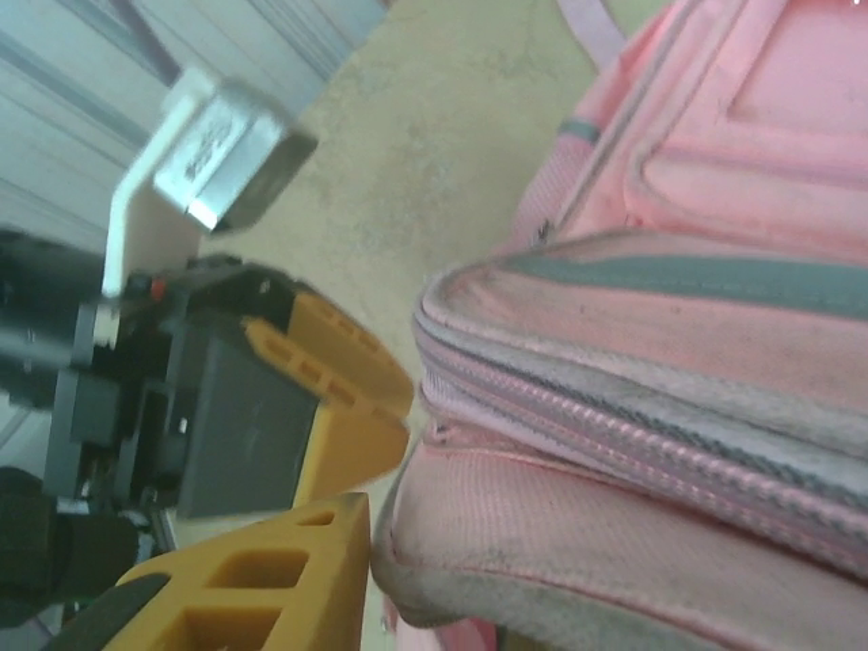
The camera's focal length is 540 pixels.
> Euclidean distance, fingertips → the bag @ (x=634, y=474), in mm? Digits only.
34
